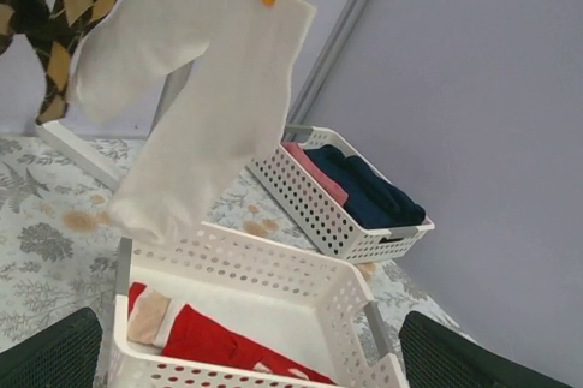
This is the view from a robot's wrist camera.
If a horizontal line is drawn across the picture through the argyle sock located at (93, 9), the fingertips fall below it.
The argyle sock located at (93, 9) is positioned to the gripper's left.
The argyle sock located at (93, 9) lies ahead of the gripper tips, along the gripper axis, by 0.41 metres.
